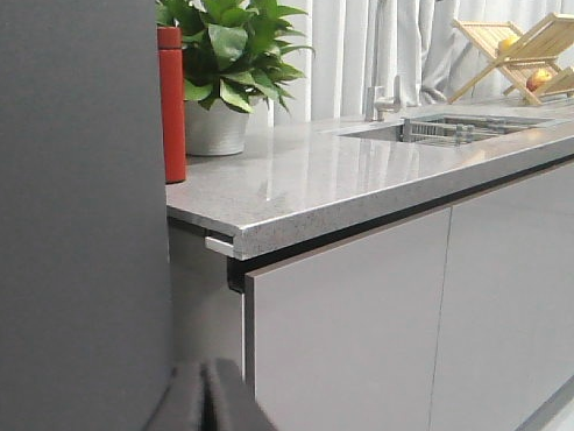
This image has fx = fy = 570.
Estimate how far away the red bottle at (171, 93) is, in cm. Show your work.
Physical size ≈ 23.9 cm
Edges: (168, 26), (177, 182)
Size in the image = √((177 - 168)² + (182 - 26)²) = 156 px
Depth = focal length × physical size / size in the image = 570 × 23.9 / 156 = 87.3 cm
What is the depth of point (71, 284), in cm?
54.1
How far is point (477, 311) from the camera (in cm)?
112.8
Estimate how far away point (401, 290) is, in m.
0.931
